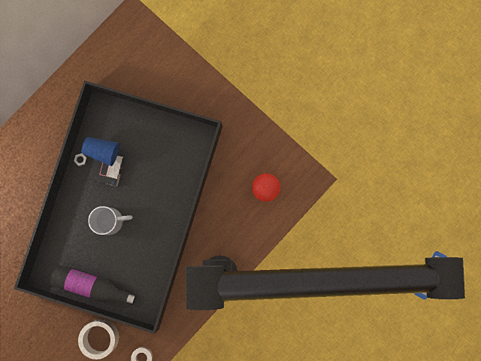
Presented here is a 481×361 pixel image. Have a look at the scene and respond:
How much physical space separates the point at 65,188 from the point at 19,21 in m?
0.491

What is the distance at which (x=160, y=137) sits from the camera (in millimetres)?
1679

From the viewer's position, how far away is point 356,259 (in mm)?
2365

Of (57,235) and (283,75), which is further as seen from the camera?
(283,75)

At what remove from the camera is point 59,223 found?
5.447ft

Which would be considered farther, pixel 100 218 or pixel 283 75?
pixel 283 75

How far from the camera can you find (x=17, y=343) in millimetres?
1632

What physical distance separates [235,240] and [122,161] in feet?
1.282

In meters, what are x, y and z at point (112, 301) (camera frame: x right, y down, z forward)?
(-0.359, 0.338, 1.636)

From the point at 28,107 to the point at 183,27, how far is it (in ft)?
3.171

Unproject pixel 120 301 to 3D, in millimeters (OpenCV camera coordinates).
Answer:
(-336, 340, 1635)

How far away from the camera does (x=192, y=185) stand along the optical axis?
1664 mm

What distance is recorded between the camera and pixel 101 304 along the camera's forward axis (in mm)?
1635

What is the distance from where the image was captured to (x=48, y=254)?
5.421ft

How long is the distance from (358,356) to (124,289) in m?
1.126

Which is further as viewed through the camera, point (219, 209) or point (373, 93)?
point (373, 93)

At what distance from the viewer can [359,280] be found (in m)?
1.189

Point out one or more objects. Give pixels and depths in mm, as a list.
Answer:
- cup (101,150): 1583 mm
- mug (106,220): 1655 mm
